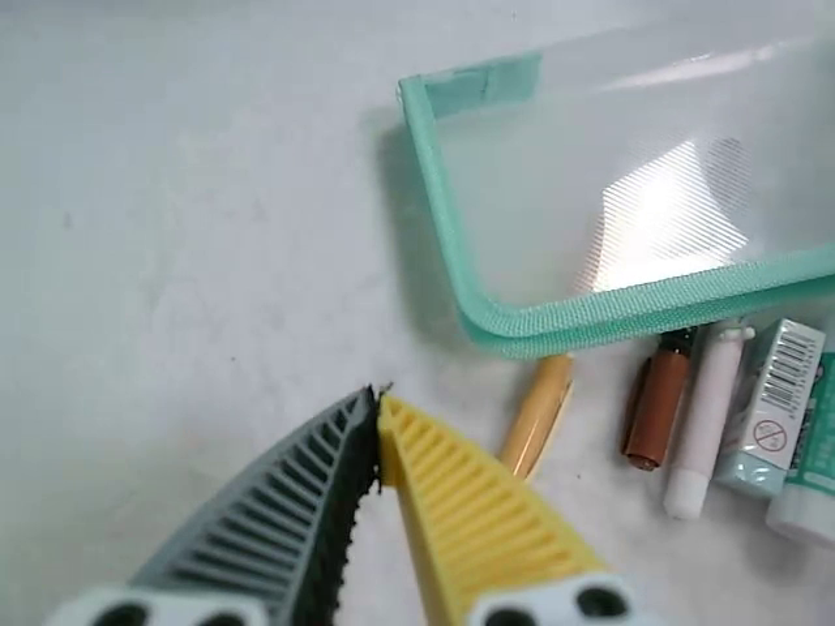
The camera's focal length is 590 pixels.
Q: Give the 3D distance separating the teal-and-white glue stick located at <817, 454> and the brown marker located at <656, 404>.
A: 0.048 m.
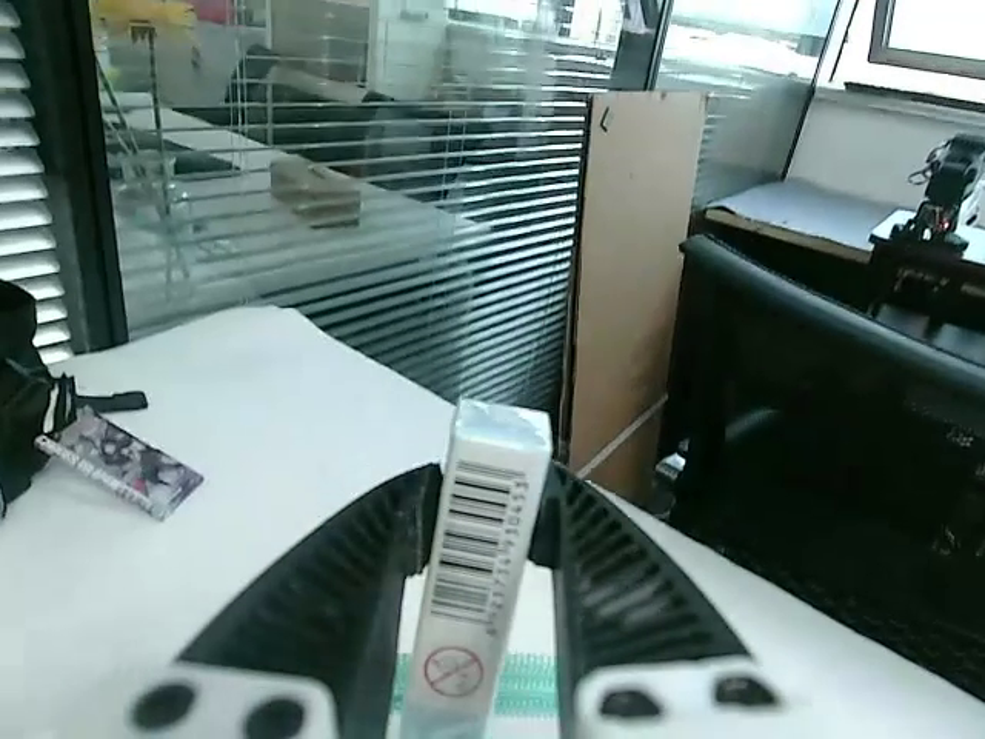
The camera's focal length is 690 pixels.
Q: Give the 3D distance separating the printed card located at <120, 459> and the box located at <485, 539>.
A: 0.453 m.
